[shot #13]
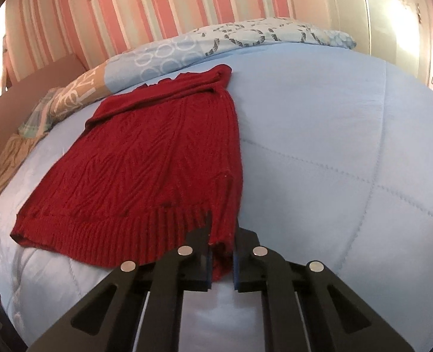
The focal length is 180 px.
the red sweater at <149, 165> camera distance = 200 mm.
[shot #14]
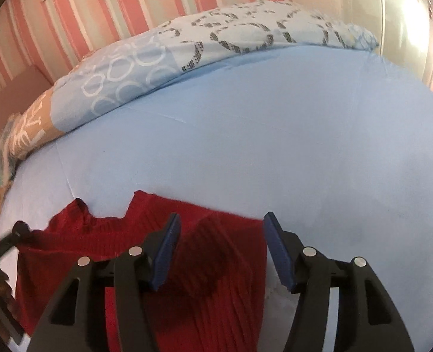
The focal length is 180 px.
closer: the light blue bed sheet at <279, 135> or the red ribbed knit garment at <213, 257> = The red ribbed knit garment.
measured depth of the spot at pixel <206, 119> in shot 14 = 306 mm.
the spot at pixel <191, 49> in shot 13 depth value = 624 mm.
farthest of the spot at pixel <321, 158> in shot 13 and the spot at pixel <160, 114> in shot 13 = The spot at pixel <160, 114> in shot 13.
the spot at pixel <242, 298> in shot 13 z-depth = 97 mm.
